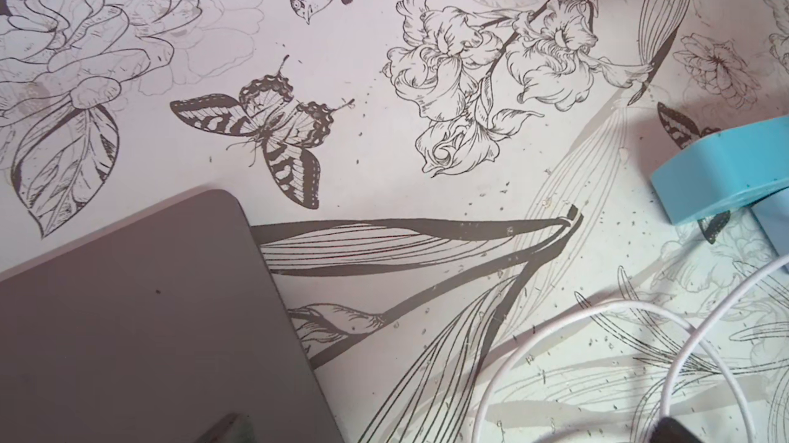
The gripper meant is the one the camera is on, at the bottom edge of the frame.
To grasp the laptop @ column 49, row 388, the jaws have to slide left.
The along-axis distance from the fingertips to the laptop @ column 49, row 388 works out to 49mm.
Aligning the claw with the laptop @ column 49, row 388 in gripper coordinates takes 153mm left and 42mm down.
